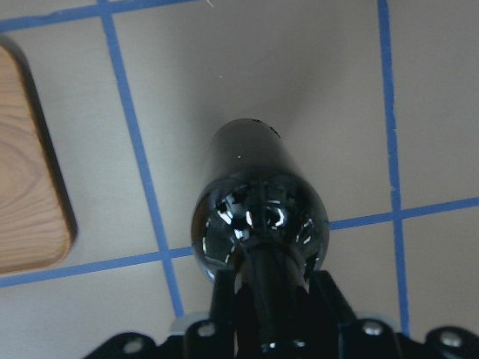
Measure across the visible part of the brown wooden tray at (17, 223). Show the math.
Actual span ≈ 20.4 cm
Edges: (18, 65), (18, 270)
Span in the image = 270 - 65 = 205 px
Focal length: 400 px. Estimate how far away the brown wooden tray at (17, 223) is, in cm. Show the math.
Depth = focal length × actual span / span in the image = 400 × 20.4 / 205 = 39.8 cm
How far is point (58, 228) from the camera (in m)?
0.40
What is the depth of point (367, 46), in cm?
36.8
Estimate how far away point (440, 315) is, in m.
0.45
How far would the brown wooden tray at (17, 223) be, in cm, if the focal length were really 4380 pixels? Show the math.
Depth = focal length × actual span / span in the image = 4380 × 20.4 / 205 = 435.9 cm
